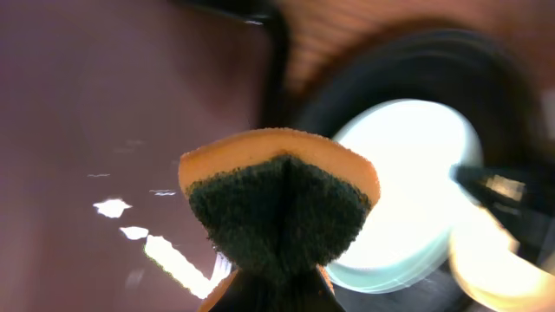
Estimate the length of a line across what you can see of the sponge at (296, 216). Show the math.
True span ≈ 4.1 cm
Edges: (252, 131), (322, 265)
Apparent span = sqrt((322 - 252)^2 + (265 - 131)^2) = 151 px
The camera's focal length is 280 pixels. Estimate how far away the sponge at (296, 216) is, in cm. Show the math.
Depth = focal length * true span / apparent span = 280 * 4.1 / 151 = 7.6 cm
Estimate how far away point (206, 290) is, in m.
0.236
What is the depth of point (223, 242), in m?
0.073
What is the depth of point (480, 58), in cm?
27.0
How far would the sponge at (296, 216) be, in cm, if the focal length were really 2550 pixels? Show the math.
Depth = focal length * true span / apparent span = 2550 * 4.1 / 151 = 69.2 cm
